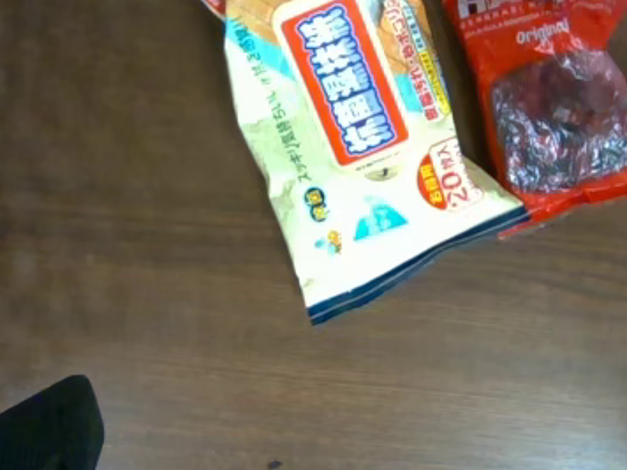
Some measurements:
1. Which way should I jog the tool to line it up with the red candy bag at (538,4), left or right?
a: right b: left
a
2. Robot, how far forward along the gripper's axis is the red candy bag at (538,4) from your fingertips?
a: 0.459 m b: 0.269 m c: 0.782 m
b
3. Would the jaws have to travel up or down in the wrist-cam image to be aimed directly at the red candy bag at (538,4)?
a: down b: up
b
